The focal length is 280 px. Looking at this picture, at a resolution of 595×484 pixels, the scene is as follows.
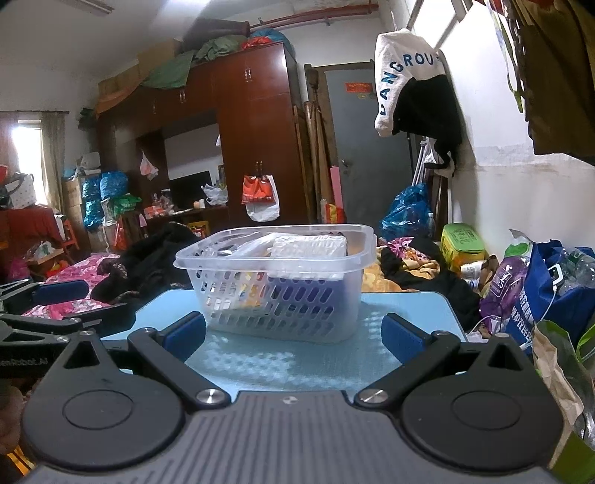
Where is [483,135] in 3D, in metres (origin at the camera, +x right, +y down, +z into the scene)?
(0.825, -0.485, 0.924)

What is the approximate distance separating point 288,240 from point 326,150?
2.67 metres

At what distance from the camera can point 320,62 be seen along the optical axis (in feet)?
8.75

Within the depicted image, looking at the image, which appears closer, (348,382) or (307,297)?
(348,382)

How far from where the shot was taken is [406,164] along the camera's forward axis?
2622 mm

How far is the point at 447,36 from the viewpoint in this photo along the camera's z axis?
0.95 m

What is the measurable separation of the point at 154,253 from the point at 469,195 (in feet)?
5.70

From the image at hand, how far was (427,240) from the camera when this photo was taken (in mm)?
1288

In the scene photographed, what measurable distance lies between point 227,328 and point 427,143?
1477mm

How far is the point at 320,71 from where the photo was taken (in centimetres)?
267.0

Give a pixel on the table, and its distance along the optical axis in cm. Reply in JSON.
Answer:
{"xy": [260, 365], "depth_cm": 33.3}

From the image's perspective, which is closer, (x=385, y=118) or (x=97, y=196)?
(x=385, y=118)

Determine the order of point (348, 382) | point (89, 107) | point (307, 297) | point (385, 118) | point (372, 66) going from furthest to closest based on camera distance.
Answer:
1. point (89, 107)
2. point (372, 66)
3. point (385, 118)
4. point (307, 297)
5. point (348, 382)

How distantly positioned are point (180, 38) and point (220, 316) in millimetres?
3713

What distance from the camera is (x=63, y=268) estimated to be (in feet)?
6.96

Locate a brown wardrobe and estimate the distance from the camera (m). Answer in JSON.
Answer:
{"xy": [253, 142], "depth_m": 2.535}

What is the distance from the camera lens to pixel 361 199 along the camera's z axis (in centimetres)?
278.8

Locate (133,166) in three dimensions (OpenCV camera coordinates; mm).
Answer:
(-1976, -995, 2903)

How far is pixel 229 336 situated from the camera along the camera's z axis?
0.40 metres
